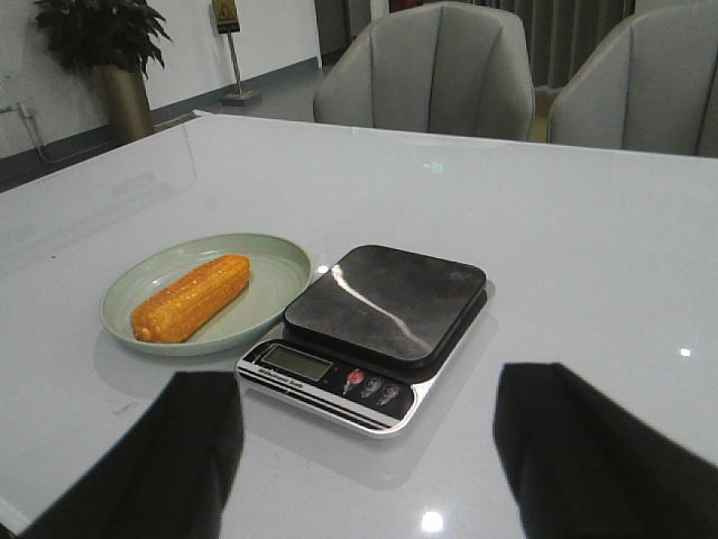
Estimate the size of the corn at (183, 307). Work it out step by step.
Actual size ≈ 12.7 cm
Edge pixels: (137, 338), (249, 264)
Size in the image = sqrt((249 - 137)^2 + (338 - 264)^2) = 134 px
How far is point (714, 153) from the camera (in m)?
0.982
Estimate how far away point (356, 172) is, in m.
0.831
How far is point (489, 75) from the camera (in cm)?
110.8
